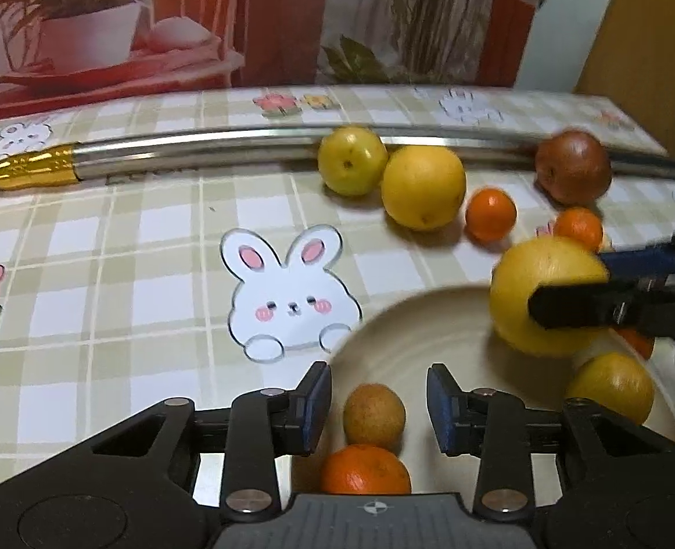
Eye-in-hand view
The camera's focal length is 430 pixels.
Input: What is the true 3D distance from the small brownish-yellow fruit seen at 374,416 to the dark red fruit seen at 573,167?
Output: 25.1 cm.
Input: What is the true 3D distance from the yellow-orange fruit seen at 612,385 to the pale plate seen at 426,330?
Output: 9.6 cm.
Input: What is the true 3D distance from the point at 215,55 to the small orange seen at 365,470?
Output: 57.8 cm.
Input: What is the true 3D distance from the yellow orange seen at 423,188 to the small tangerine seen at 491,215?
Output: 5.1 cm.
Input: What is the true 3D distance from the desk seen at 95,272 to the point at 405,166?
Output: 19.8 cm.
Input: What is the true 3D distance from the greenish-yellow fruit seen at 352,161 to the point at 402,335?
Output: 12.3 cm.
